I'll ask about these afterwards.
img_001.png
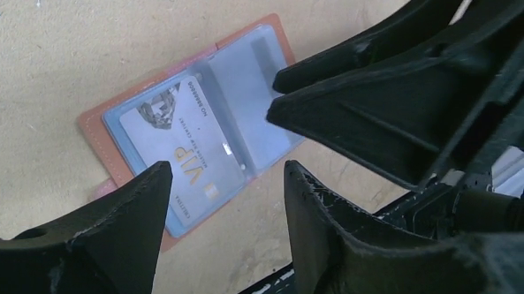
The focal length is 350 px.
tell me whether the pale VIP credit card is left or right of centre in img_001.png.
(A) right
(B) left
B
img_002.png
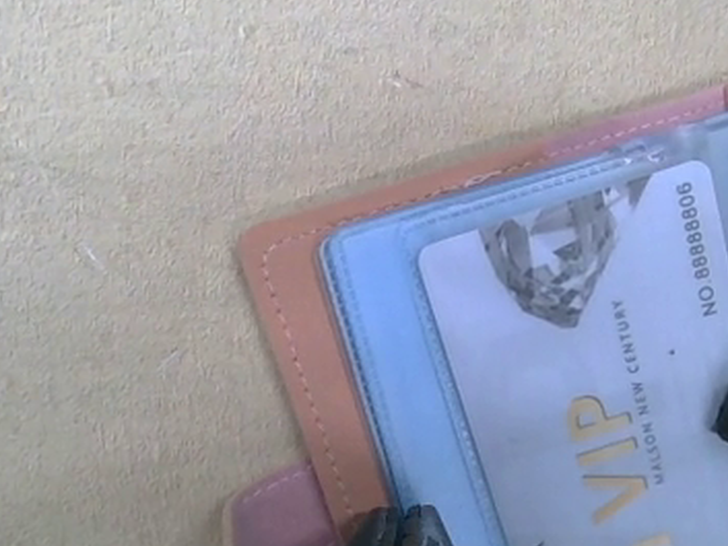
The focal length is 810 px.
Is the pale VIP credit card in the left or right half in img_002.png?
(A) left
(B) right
B
